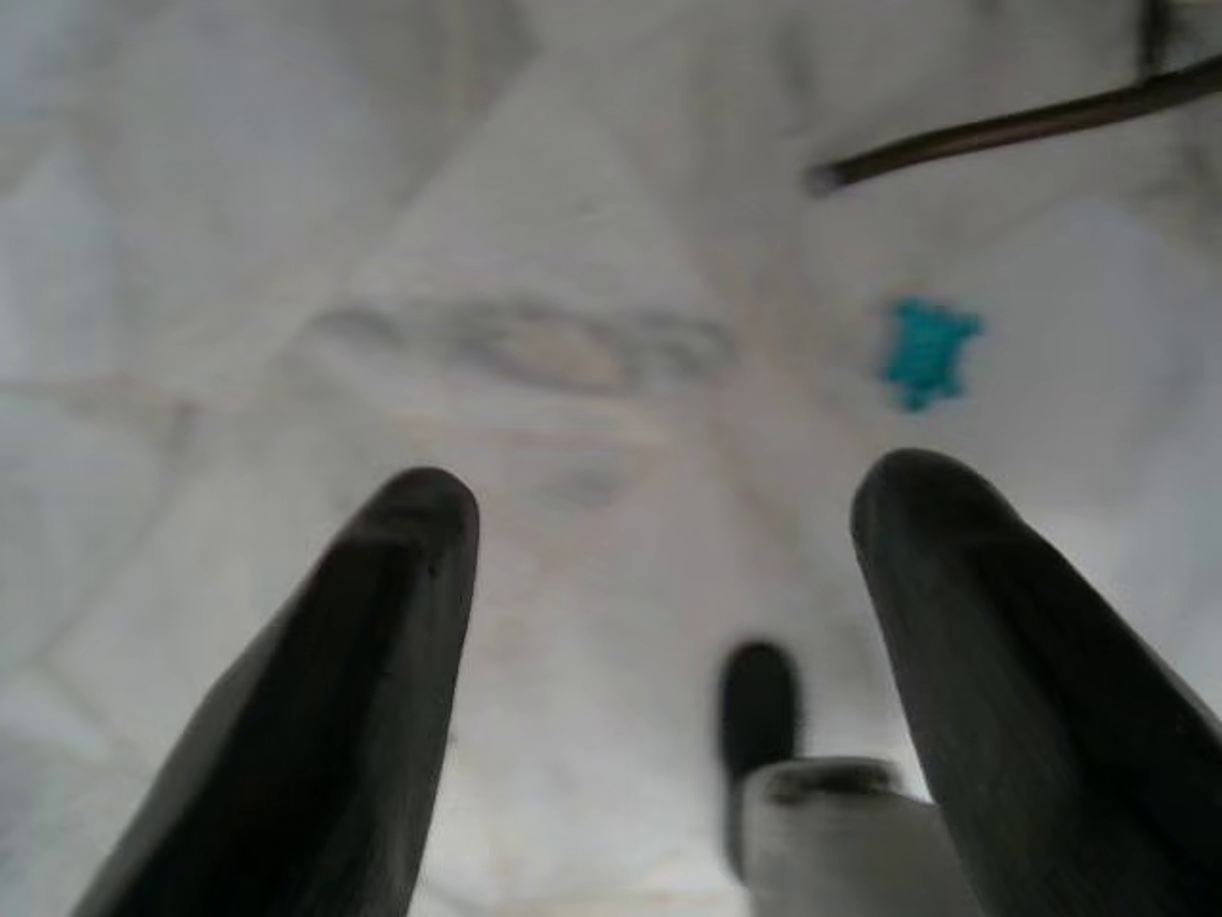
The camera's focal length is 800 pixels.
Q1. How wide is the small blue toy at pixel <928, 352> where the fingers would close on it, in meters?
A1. Maybe 0.063 m.

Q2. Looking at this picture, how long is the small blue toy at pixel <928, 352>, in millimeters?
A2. Looks like 95 mm.

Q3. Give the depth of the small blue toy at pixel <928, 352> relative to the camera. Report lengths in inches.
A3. Roughly 25.5 in.

